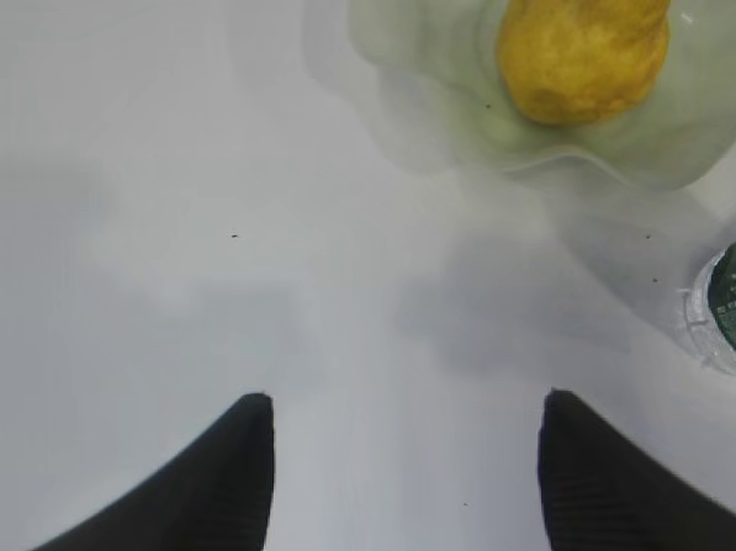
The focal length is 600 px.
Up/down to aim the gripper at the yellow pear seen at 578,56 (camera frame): Up.
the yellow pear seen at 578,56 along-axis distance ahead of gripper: 17 centimetres.
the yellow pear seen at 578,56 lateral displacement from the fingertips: 7 centimetres right.
